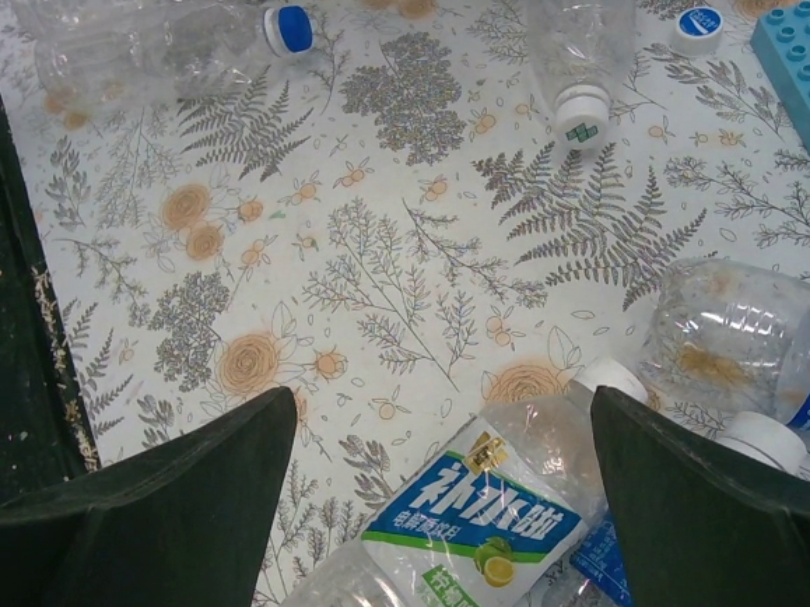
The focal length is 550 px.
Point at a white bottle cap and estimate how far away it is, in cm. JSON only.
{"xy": [697, 30], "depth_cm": 34.5}
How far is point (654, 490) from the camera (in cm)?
10.7
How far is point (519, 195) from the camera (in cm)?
34.2
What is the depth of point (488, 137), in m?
0.36
